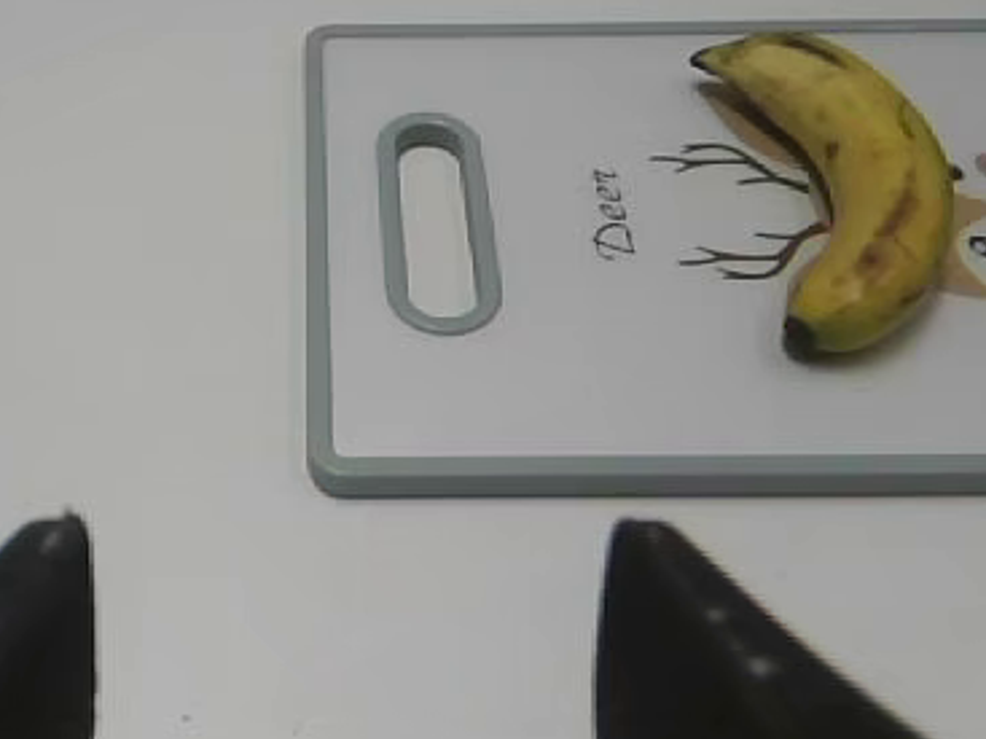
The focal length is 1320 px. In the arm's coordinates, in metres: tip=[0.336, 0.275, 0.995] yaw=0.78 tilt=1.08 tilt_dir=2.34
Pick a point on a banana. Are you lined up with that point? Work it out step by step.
Banana: at (879, 159)
Spot straight below the gripper: below the image
Offset right in the image ≈ 0.188 m
Offset up in the image ≈ 0.268 m
Image right, in the arm's axes = (cos(yaw), sin(yaw)) = (cos(0.78), sin(0.78)) = (0.711, 0.703)
Image up, in the arm's axes = (-sin(yaw), cos(yaw)) = (-0.703, 0.711)
Move = offset right × image right + offset up × image up = 0.188 × (0.711, 0.703) + 0.268 × (-0.703, 0.711) = (-0.055, 0.323) m
New position = tip + move = (0.336, 0.275) + (-0.055, 0.323) = (0.281, 0.598) m
Distance to move = √((-0.055)² + 0.323²) = 0.328 m
Lined up (within 0.02 m)? 0.328 ≥ 0.02, so no
